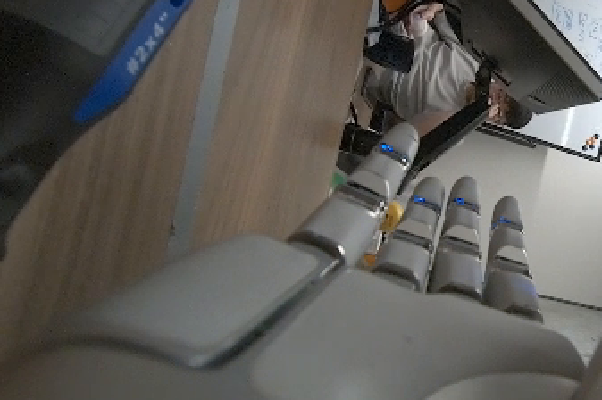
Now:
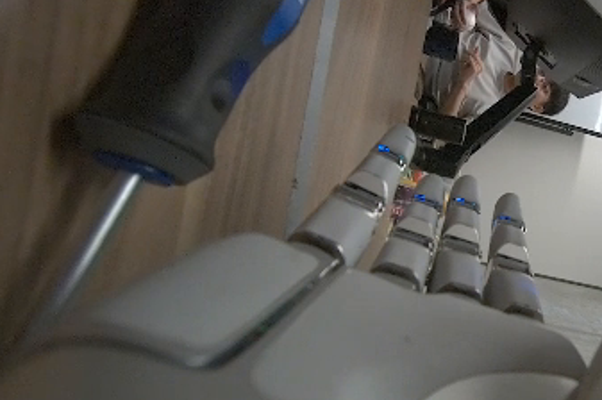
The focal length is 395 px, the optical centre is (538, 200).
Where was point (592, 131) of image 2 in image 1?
[555, 144]
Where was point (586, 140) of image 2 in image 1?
[549, 153]
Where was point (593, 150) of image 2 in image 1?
[556, 164]
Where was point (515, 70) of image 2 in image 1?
[474, 83]
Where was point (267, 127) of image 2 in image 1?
[127, 180]
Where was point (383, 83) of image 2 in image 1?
[301, 111]
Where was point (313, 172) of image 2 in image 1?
[201, 214]
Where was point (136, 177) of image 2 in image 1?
out of view
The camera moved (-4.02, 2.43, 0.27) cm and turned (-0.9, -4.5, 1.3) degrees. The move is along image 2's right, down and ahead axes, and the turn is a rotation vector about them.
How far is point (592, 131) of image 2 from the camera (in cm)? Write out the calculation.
Match in image 1: (555, 144)
Lens distortion: small
With the camera's turn undone = (555, 144) rotated by (0.9, 4.5, -1.3) degrees = (585, 137)
Shift in x = 585 - 592 = -7 px, too small to triangulate
Depth by eye ≈ 204.4 cm
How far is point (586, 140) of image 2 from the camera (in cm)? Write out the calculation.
Match in image 1: (549, 153)
Lens distortion: small
With the camera's turn undone = (549, 153) rotated by (0.9, 4.5, -1.3) degrees = (579, 146)
Shift in x = 579 - 586 = -7 px, too small to triangulate
Depth by eye ≈ 222.2 cm
